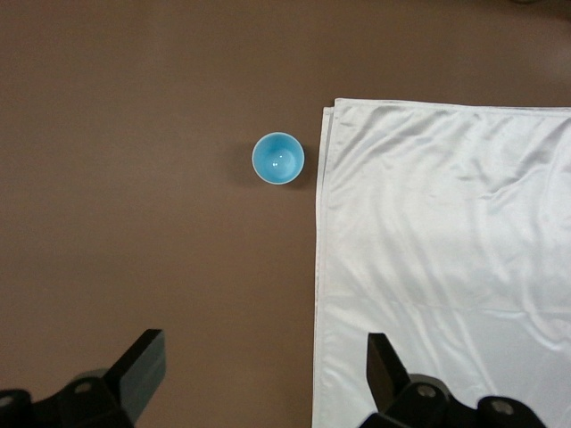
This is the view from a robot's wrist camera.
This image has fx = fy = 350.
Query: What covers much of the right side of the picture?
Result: A folded white cloth
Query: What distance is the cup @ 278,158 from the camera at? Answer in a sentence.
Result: The depth is 582mm.
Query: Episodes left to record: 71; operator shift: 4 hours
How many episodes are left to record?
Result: There are 71 episodes left to record.
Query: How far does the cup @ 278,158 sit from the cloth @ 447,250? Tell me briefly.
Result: Straight line: 329mm.
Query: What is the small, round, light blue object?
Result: A cup or small bowl
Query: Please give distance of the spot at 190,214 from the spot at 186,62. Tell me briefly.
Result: Best guess: 259mm.
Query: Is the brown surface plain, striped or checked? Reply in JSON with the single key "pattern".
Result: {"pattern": "plain"}
